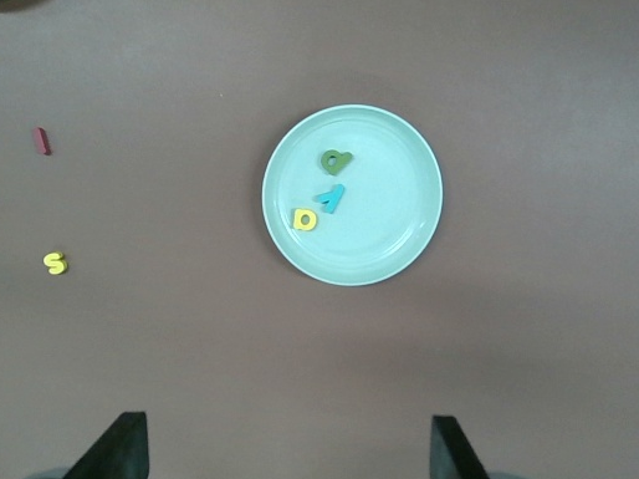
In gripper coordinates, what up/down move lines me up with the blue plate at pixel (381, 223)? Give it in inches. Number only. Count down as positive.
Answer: -1.8
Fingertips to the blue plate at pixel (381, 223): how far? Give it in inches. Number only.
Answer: 16.2
